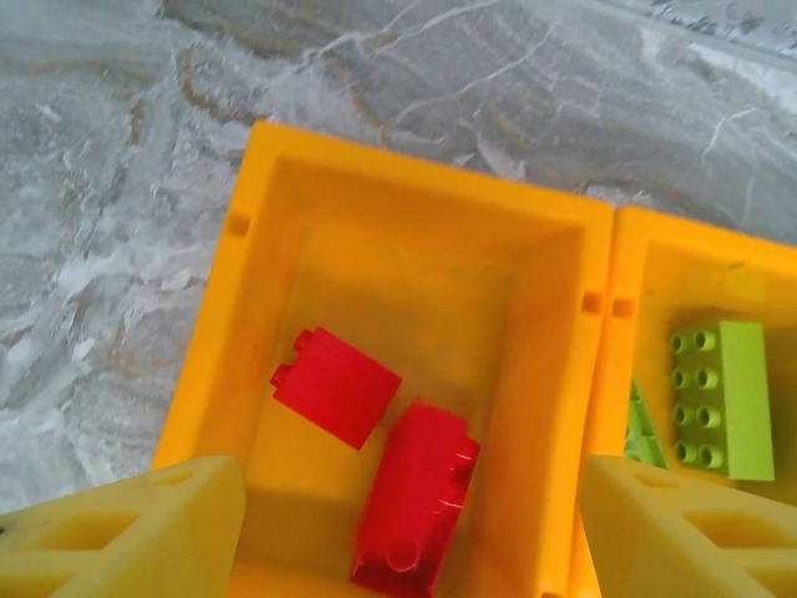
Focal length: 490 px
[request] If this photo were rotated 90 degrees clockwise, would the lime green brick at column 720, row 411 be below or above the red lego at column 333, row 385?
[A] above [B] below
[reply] [B]
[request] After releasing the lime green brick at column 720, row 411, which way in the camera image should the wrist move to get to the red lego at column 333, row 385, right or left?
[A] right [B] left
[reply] [B]
